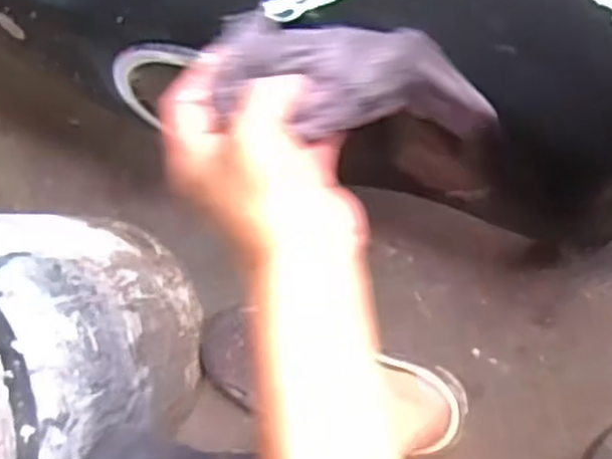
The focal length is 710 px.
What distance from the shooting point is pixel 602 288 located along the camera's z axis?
67.6 cm

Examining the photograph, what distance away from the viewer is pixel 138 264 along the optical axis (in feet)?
2.284

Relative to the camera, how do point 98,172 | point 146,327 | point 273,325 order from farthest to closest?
1. point 98,172
2. point 146,327
3. point 273,325

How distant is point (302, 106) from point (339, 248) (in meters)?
0.086

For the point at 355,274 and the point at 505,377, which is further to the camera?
the point at 505,377

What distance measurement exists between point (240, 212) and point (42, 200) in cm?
53.7

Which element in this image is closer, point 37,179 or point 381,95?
point 381,95

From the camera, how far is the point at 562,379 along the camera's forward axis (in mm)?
681

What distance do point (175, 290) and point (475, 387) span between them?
12.30 inches

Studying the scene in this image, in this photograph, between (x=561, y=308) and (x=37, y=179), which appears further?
(x=37, y=179)

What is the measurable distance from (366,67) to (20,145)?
1.795ft

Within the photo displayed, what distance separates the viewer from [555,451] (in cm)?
67.4

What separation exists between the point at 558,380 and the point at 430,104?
1.105 feet

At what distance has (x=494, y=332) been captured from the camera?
69.8 cm

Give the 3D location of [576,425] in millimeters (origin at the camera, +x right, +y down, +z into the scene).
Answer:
(264, 192, 677)

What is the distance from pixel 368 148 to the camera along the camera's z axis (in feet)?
2.240

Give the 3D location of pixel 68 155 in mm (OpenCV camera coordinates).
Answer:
(-257, -82, 814)

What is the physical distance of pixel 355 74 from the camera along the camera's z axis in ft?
1.319

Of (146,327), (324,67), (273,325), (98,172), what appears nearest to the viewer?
(273,325)

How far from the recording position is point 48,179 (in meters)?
0.821

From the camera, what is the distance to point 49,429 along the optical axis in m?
0.502

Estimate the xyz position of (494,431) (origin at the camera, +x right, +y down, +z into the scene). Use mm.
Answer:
(184, 198, 685)

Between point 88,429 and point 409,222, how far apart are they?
34.4cm
